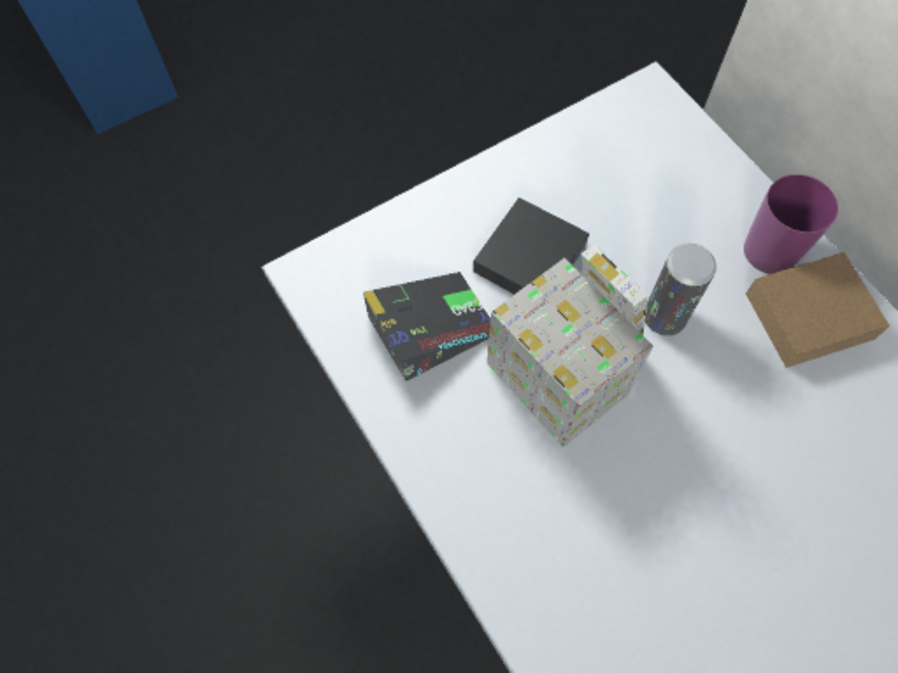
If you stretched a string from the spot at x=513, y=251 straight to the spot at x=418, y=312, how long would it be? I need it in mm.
146
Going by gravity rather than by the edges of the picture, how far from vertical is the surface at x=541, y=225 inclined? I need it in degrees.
90
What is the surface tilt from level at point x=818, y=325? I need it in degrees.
0
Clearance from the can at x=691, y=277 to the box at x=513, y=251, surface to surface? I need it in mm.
103
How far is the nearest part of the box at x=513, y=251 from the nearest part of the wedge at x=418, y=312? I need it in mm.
13
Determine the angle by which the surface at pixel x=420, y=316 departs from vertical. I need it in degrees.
63
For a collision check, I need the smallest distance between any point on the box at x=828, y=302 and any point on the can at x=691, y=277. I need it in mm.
82
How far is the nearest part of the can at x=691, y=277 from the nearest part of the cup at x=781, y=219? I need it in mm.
105
